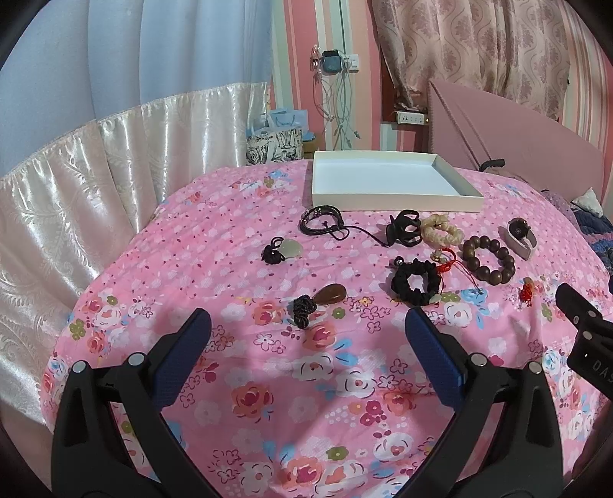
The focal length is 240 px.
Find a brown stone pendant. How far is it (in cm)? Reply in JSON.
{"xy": [330, 295], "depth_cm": 24.5}
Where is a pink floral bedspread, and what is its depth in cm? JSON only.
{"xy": [307, 402], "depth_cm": 15.9}
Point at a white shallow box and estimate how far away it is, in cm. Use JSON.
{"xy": [395, 201], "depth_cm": 36.5}
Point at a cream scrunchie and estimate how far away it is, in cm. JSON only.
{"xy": [441, 230], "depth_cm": 31.3}
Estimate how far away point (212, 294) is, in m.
0.26
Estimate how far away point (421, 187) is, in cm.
43.9
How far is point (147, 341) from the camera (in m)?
0.19
